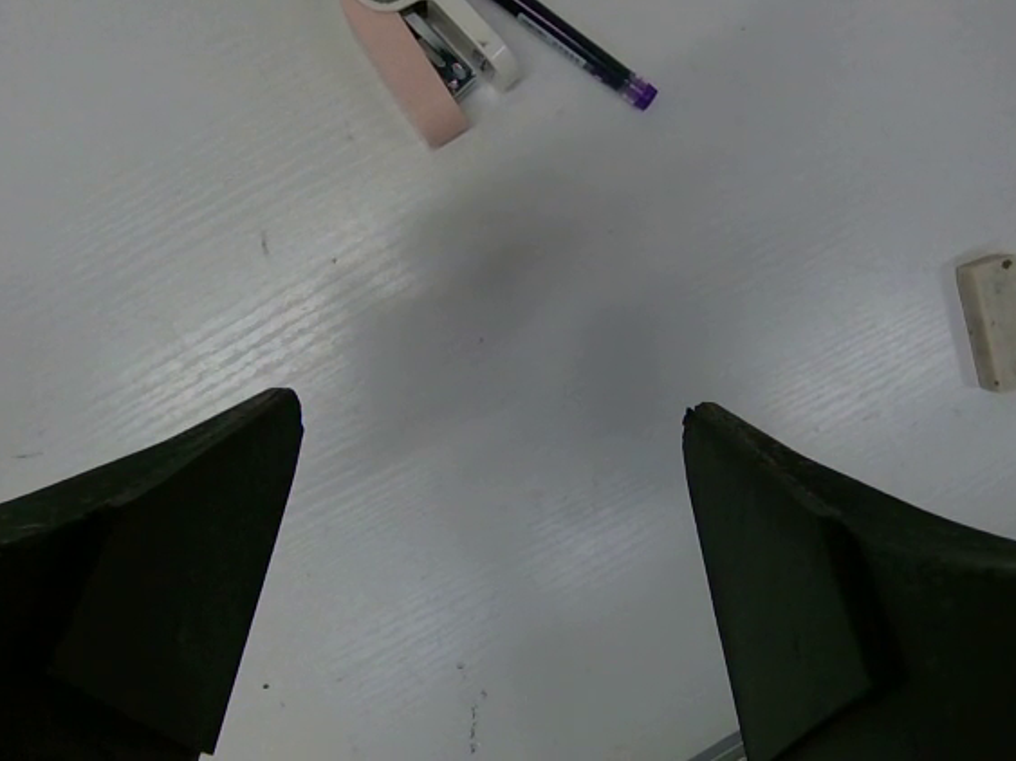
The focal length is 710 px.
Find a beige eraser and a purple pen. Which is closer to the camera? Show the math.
Beige eraser: pixel (998, 320), depth ≈ 28.3 cm
Purple pen: pixel (526, 8), depth ≈ 25.5 cm
Depths: 25.5 < 28.3
Closer: purple pen
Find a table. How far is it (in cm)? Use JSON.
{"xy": [482, 256], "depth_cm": 26.8}
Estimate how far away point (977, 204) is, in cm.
28.8
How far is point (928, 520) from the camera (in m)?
0.09
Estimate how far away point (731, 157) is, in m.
0.27
